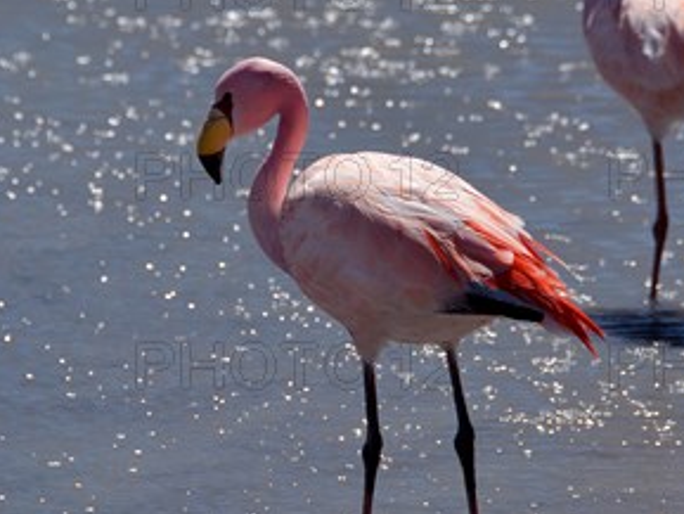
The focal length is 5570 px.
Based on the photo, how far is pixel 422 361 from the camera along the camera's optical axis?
1817 centimetres

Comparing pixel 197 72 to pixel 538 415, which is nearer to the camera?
pixel 538 415

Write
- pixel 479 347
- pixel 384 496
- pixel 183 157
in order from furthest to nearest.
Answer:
pixel 183 157, pixel 479 347, pixel 384 496

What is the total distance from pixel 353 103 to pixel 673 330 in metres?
5.59

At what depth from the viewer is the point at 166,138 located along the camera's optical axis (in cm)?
2306

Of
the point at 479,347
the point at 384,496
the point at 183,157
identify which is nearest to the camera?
the point at 384,496

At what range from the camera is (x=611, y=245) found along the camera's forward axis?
20.5m

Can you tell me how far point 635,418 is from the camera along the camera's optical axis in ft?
55.1

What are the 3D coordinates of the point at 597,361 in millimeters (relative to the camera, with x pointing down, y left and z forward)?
(335, -822, 17904)

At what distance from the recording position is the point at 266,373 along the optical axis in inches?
696

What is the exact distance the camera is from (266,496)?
15526mm

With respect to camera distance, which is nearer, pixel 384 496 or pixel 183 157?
pixel 384 496

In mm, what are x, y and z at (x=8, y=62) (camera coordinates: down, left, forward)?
(-891, 1532, 25583)

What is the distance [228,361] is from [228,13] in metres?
9.89

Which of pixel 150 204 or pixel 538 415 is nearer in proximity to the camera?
pixel 538 415

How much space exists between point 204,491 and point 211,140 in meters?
1.11

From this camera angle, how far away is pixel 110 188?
71.3 ft

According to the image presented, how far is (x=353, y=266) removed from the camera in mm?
14727

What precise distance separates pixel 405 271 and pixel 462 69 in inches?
423

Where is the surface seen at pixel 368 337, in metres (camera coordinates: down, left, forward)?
(0.22, -0.07, 15.15)

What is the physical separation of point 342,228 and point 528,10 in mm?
12929

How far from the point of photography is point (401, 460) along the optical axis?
16.2 m

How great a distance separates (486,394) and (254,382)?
76 cm
